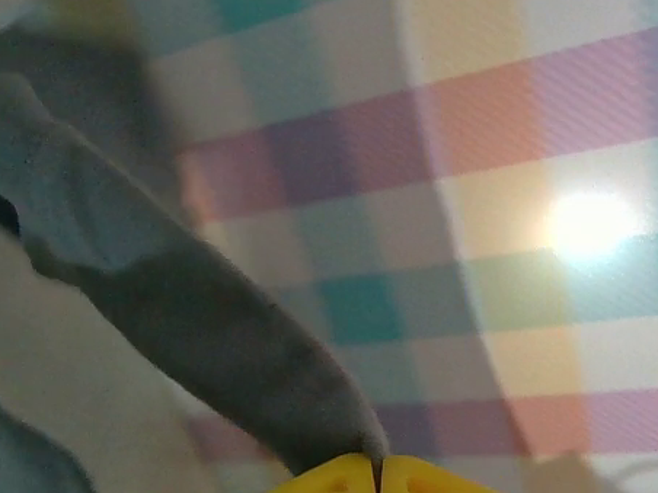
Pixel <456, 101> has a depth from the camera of 50.3 cm.
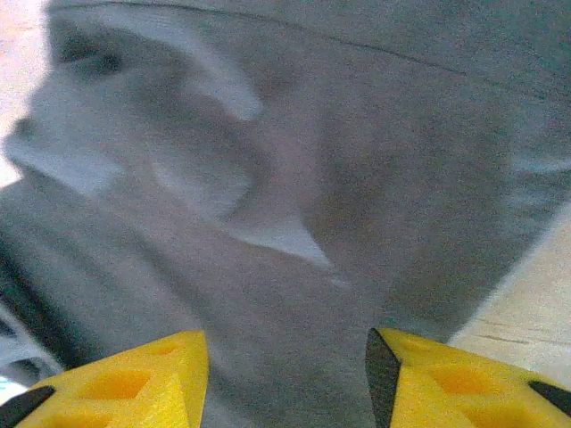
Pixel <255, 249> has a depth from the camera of 12.0 cm.
